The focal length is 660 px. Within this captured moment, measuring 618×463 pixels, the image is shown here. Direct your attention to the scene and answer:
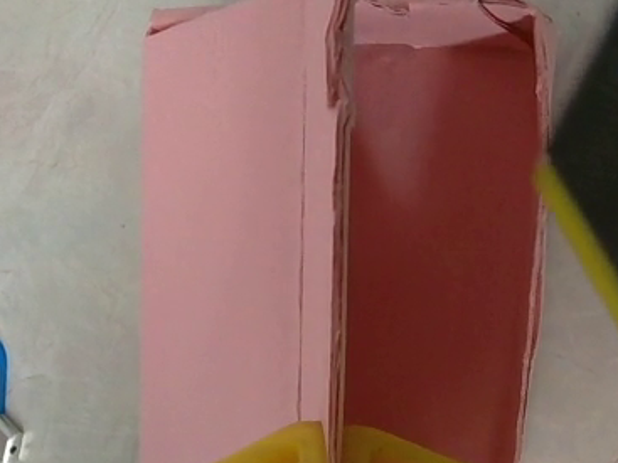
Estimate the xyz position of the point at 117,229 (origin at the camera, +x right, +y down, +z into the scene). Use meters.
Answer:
(-0.079, -0.001, 0.277)

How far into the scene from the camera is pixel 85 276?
292 mm

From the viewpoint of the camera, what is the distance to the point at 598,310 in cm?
16.4

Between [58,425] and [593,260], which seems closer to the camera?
[593,260]

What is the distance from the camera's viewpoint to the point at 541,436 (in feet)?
0.569

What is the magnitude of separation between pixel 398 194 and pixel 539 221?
0.038 metres

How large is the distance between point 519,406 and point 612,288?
0.371ft

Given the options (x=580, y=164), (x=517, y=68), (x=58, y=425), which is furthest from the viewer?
(x=58, y=425)

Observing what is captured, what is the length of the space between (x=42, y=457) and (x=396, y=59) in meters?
0.252

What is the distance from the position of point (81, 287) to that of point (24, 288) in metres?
0.046

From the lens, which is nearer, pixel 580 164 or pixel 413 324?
pixel 580 164

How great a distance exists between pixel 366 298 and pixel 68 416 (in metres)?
0.181

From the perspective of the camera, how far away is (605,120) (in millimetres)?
64

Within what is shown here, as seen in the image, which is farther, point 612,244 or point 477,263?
point 477,263

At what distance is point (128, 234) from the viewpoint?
10.71 inches

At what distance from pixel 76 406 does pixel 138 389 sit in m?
0.045

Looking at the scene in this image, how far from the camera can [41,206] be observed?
31.0 centimetres

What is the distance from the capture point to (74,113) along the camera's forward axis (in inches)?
11.53

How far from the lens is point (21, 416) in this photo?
0.326m

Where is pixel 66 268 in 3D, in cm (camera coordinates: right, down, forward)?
(-10.8, 1.6, 29.9)

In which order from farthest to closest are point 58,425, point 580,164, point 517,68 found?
point 58,425 → point 517,68 → point 580,164

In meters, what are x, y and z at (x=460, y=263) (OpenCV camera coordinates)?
(0.041, 0.009, 0.178)

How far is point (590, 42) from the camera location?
162 mm
